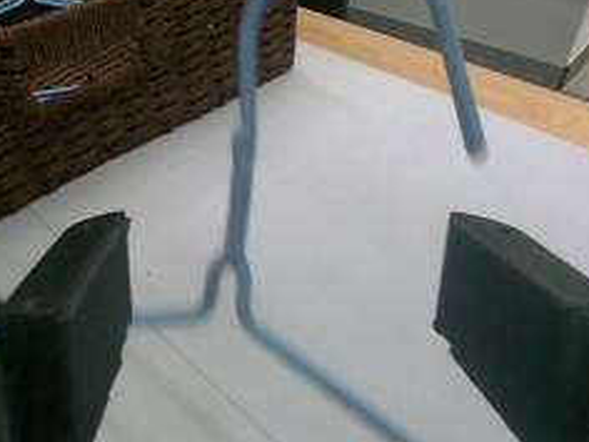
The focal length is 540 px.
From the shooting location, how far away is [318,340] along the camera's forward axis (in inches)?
10.69

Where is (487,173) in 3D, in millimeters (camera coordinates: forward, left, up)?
(371, -125, 31)

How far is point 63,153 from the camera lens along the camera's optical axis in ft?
1.114

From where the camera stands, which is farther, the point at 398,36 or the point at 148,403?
the point at 398,36

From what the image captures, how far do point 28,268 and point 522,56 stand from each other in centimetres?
174.9

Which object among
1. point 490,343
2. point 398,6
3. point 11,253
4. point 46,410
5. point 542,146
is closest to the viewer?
point 46,410

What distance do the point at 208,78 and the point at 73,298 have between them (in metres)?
0.352

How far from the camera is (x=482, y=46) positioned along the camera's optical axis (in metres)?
1.780

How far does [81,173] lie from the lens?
0.356m

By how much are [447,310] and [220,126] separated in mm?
323

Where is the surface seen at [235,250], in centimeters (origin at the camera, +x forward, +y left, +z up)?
(30.9, 3.4, -1.7)

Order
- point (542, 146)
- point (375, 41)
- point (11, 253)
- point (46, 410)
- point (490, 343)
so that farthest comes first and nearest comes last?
point (375, 41), point (542, 146), point (11, 253), point (490, 343), point (46, 410)

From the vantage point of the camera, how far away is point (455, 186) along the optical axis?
36.0cm

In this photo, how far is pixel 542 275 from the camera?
0.081m

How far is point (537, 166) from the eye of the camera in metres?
0.378

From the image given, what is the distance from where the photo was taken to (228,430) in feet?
0.772

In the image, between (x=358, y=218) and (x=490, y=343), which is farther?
(x=358, y=218)

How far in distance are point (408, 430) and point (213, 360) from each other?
0.305 ft

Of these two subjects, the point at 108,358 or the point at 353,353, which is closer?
the point at 108,358

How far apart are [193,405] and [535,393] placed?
19.1 centimetres

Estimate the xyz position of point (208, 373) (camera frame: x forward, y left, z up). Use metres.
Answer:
(0.255, 0.041, -0.073)

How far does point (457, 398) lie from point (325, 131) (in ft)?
0.705

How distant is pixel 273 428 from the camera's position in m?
0.238
